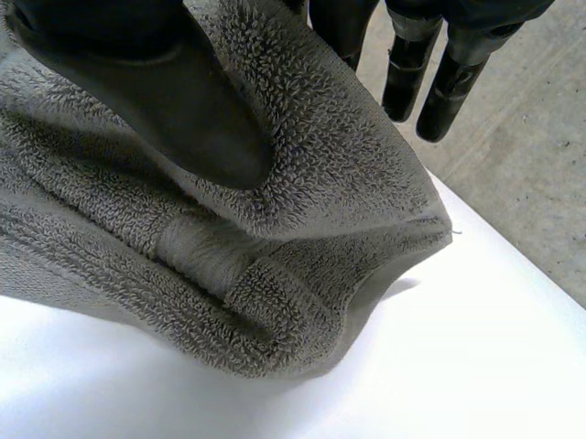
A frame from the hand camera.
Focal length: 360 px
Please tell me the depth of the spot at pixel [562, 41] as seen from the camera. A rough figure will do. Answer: 50 cm.
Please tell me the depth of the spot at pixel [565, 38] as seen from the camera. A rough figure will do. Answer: 50 cm.
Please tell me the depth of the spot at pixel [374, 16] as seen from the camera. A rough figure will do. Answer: 70 cm.
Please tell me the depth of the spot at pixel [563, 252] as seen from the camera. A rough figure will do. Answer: 51 cm.
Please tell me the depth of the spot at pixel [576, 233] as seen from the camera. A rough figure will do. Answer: 50 cm.
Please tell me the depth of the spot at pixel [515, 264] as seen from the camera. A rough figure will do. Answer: 47 cm.
